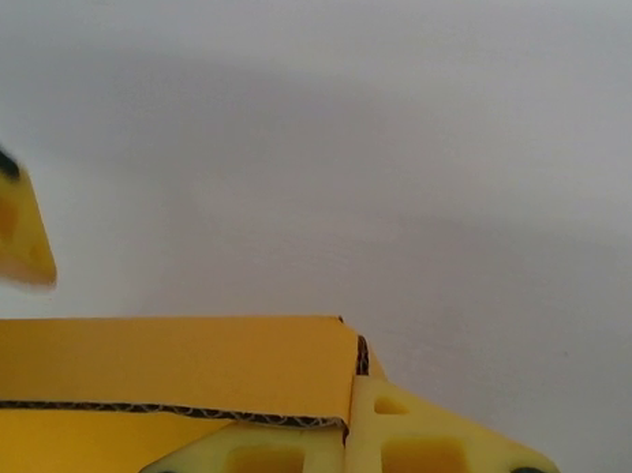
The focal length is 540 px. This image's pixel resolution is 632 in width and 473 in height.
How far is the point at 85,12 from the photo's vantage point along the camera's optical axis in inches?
13.26

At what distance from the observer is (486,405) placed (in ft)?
0.62

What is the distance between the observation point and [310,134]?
0.26m

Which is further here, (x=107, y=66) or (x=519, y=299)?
(x=107, y=66)

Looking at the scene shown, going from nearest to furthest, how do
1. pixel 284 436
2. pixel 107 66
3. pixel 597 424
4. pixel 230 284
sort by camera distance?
1. pixel 284 436
2. pixel 597 424
3. pixel 230 284
4. pixel 107 66

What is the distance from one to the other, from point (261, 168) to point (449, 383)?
0.13 m

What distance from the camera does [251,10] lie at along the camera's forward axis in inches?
11.83

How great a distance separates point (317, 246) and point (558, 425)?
0.372ft

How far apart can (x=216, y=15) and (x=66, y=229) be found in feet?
0.48

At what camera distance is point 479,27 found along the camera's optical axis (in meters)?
0.26

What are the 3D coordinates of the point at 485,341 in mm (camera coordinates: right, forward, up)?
(63, 198, -39)

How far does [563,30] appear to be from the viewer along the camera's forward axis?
0.800 feet

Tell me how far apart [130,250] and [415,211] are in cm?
13.3

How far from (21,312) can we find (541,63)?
269 mm

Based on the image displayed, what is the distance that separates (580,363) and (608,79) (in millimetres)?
127

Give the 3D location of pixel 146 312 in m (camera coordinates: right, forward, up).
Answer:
(-0.074, 0.239, -0.033)

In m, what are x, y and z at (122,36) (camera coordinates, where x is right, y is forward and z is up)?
(-0.117, 0.318, 0.121)

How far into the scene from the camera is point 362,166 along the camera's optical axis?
24.1 centimetres

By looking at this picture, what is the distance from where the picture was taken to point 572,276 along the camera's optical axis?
0.20m

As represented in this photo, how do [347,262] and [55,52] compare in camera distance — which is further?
[55,52]

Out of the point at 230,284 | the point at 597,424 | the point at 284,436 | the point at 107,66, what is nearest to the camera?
the point at 284,436

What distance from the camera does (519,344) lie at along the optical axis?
194mm

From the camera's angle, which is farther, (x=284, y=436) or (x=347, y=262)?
(x=347, y=262)
